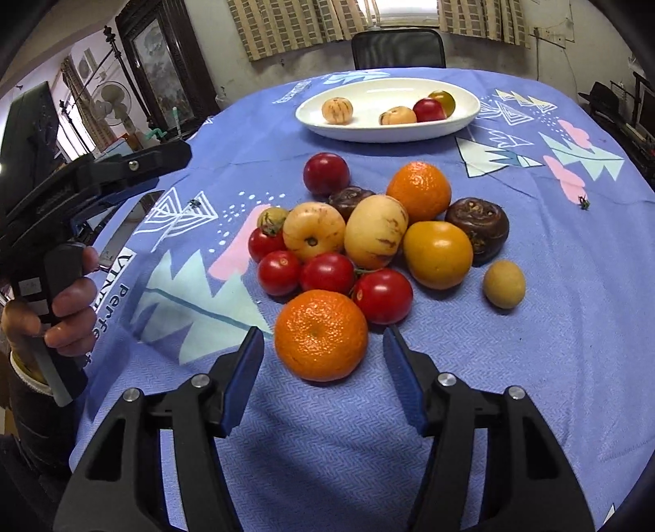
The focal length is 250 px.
(1) Vertically in the image, from the orange at pixel <321, 329> to the white oval ceramic dish at pixel <373, 96>: up or down?
Solution: up
(2) Would carrying the striped tan fruit at pixel <337, 109> to the orange at pixel <321, 329> move it farther from the camera or closer to the camera?
Solution: closer
(3) Is the orange at pixel <321, 329> too wide to go between the gripper's fingers at their full opening of 3 centimetres?
Solution: yes
(4) To get the orange at pixel <321, 329> onto the striped tan fruit at pixel <337, 109>, is the required image direction down or up?
Solution: up
(5) If the white oval ceramic dish at pixel <373, 96> stays put, does the orange at pixel <321, 329> need a nudge closer to the camera or farther from the camera to meet it?
Solution: farther
